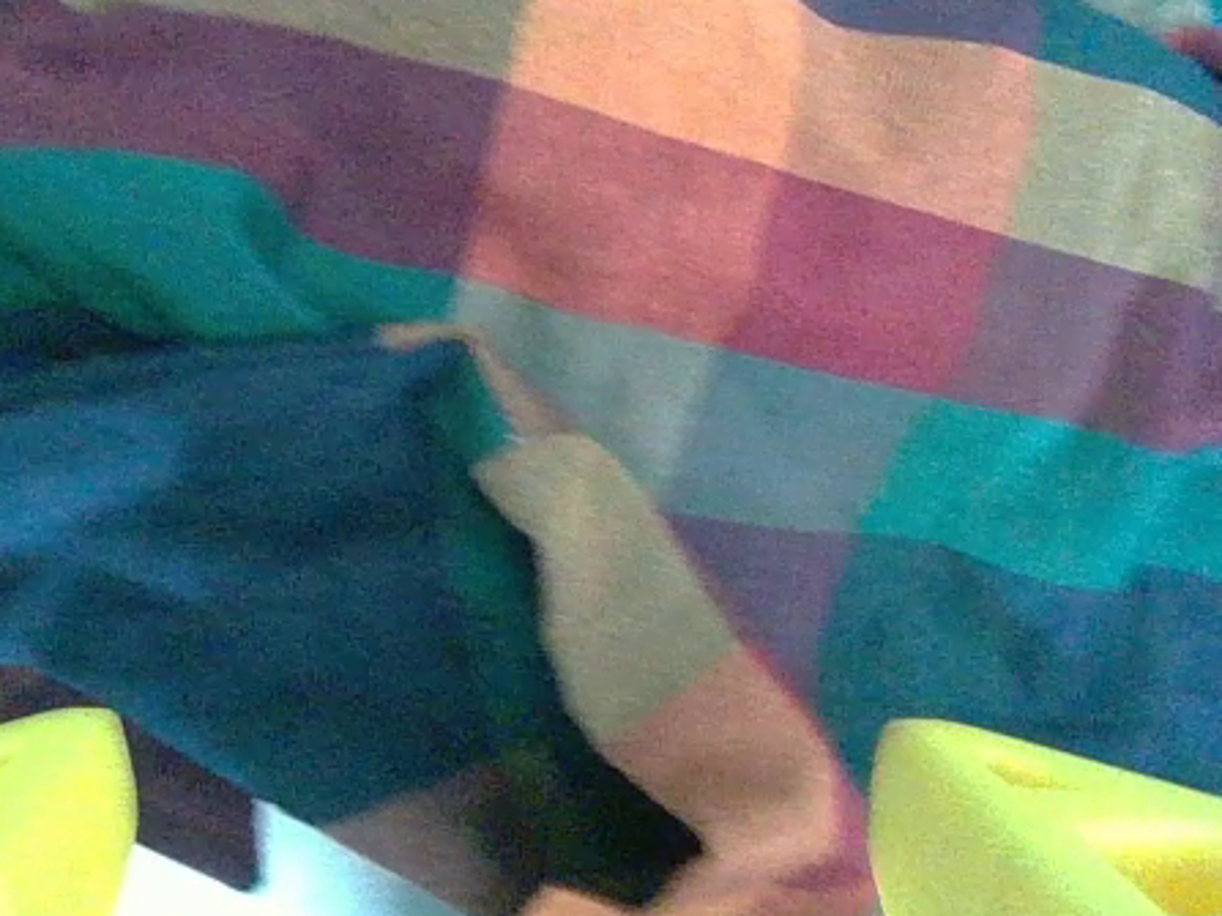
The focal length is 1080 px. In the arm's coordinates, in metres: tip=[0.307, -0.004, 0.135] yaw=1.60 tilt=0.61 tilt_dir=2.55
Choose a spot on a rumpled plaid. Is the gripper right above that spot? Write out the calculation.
Rumpled plaid: pixel (676, 203)
Spot straight below the gripper: (274, 582)
Offset right in the image ≈ 0.067 m
Offset up in the image ≈ 0.069 m
Image right, in the arm's axes = (cos(yaw), sin(yaw)) = (cos(1.60), sin(1.60)) = (-0.029, 1.000)
Image up, in the arm's axes = (-sin(yaw), cos(yaw)) = (-1.000, -0.029)
Move = offset right × image right + offset up × image up = 0.067 × (-0.029, 1.000) + 0.069 × (-1.000, -0.029) = (-0.071, 0.065) m
Goal = tip + move = (0.307, -0.004) + (-0.071, 0.065) = (0.236, 0.061) m
Length of the move = √((-0.071)² + 0.065²) = 0.096 m
Lined up (within 0.02 m)? 0.096 ≥ 0.02, so no
